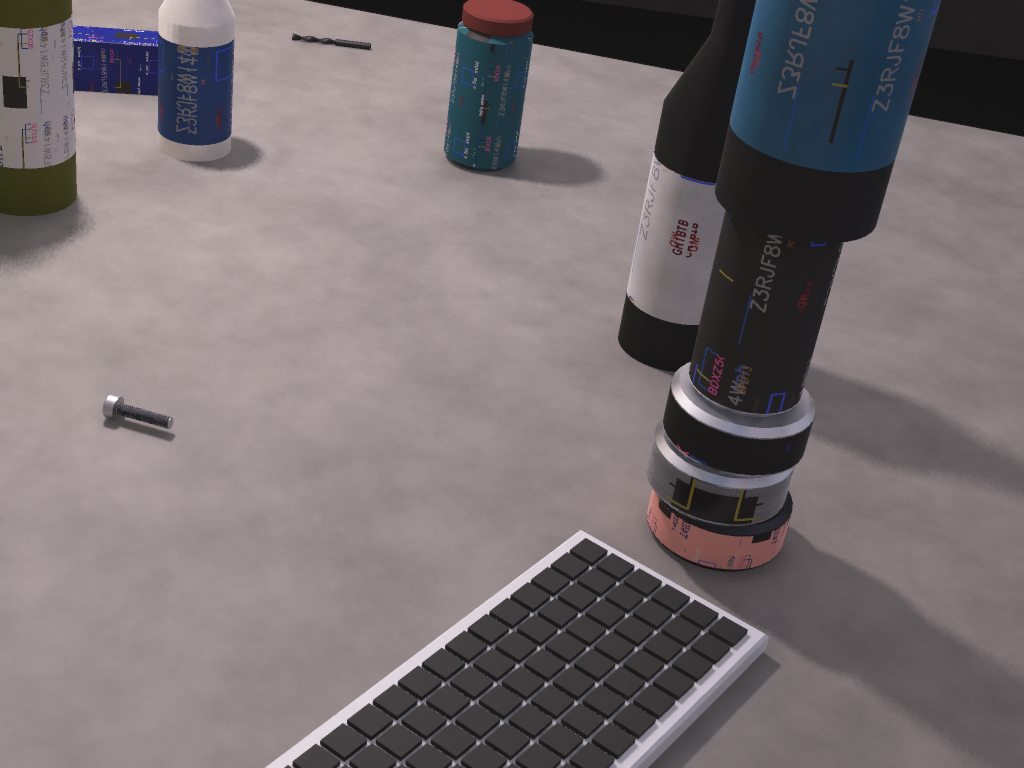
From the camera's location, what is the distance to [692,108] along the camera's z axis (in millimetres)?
1002

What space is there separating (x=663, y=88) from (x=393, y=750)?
0.992 m

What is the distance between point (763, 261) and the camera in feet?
2.650

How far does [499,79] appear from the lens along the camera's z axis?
1.291m

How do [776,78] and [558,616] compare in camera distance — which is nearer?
[776,78]

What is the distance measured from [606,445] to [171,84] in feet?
1.674

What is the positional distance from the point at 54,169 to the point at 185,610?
1.559 feet

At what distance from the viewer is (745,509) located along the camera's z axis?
0.879 m

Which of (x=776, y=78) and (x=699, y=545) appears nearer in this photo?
(x=776, y=78)

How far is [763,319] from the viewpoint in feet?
2.703

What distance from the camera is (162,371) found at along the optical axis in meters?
1.012

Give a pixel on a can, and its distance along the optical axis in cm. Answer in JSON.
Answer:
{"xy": [761, 319], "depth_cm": 82.4}

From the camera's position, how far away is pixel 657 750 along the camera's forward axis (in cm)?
76.6

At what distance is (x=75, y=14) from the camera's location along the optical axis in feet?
5.031

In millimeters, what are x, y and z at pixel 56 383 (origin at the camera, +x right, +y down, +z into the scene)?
(-295, 0, 985)

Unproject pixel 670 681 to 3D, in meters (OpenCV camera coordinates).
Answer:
(0.083, 0.156, 0.799)

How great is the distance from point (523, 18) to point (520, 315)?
0.291 m

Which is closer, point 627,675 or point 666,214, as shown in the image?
point 627,675
